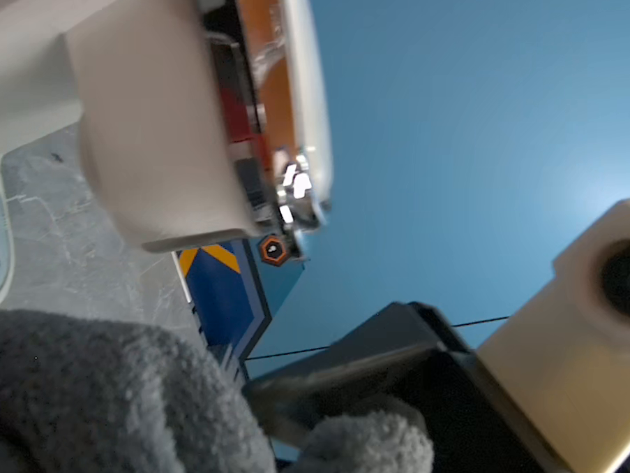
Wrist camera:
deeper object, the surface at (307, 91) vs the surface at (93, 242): surface at (93, 242)
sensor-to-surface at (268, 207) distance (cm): 16.0
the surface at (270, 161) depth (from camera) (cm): 15.3
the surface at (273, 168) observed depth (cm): 15.5
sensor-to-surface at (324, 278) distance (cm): 66.4
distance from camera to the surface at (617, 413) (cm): 16.1
